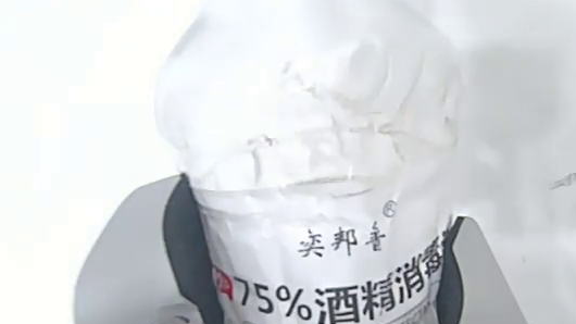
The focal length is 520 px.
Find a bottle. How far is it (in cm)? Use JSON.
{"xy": [305, 95], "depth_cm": 9.1}
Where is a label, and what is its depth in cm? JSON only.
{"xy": [329, 286], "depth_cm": 10.4}
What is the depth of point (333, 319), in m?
0.108
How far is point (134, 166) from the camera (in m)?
0.254
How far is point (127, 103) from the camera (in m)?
0.245
